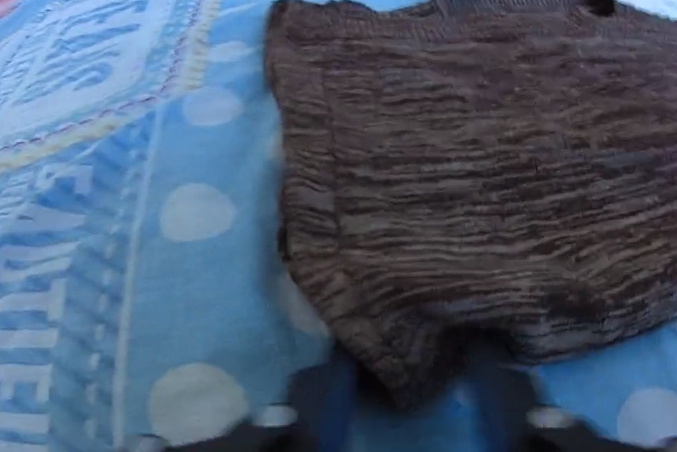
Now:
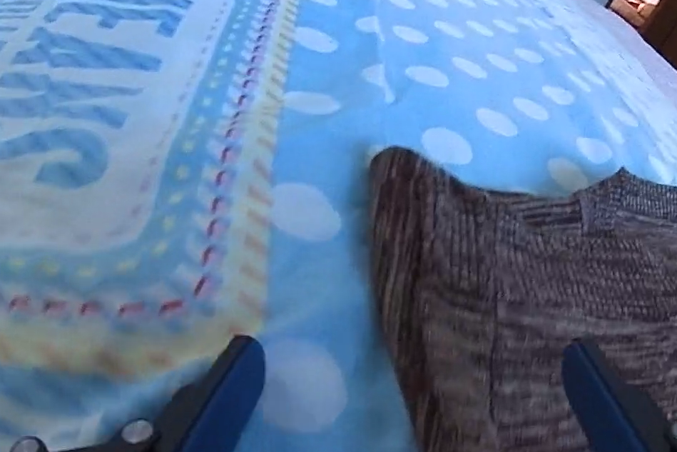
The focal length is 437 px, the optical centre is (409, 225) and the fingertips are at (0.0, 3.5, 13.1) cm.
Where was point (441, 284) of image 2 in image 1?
[292, 36]
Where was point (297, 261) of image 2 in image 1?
[222, 69]
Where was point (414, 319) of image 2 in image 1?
[272, 55]
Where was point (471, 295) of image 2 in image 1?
[315, 39]
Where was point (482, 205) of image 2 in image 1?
[332, 5]
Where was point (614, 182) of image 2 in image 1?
out of view
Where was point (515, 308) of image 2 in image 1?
[349, 40]
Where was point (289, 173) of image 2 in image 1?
[221, 40]
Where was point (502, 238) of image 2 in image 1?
[347, 15]
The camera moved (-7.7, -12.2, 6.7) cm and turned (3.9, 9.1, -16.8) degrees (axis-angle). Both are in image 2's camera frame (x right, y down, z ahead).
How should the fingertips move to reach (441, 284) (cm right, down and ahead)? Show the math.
Match in image 1: (292, 36)
Lens distortion: too large to triangulate
Depth by eye ≈ 14.8 cm
Right of the camera = (x − centre x) × depth / focal length = (441 − 409) × 14.8 / 437 = 1.1 cm
Down from the camera = (y − centre y) × depth / focal length = (284 − 225) × 14.8 / 437 = 2.0 cm
Offset = (right, down, depth) − fingertips = (1.1, 2.0, 14.8) − (0.0, 3.5, 13.1) = (1.1, -1.5, 1.7) cm
Between the fingers? no
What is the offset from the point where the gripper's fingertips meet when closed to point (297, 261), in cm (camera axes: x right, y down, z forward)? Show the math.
Match in image 1: (222, 69)
Lens distortion: too large to triangulate
Depth by eye ≈ 14.6 cm
Right of the camera = (x − centre x) × depth / focal length = (297 − 409) × 14.6 / 437 = -3.7 cm
Down from the camera = (y − centre y) × depth / focal length = (261 − 225) × 14.6 / 437 = 1.2 cm
Offset = (right, down, depth) − fingertips = (-3.7, 1.2, 14.6) − (0.0, 3.5, 13.1) = (-3.7, -2.3, 1.5) cm
Between the fingers? no
